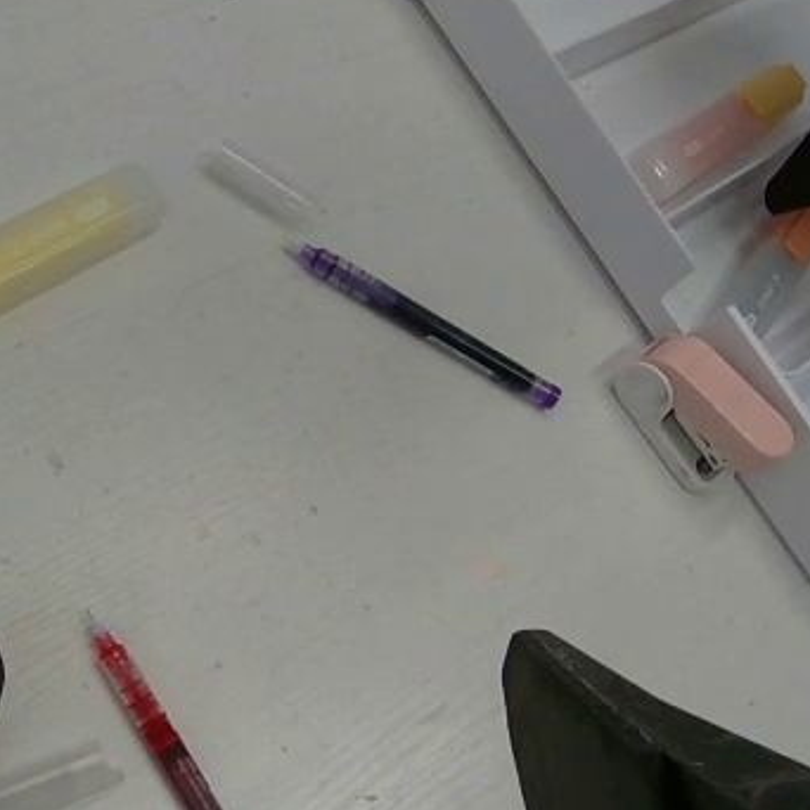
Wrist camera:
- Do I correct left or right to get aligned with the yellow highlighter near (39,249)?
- left
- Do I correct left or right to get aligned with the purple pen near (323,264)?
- right
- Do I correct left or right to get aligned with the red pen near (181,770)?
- left
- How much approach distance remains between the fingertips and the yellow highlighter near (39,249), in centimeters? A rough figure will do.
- 19 cm
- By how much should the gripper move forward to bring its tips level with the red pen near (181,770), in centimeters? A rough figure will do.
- 4 cm
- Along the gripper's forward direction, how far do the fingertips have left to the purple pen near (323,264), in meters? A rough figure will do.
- 0.22 m
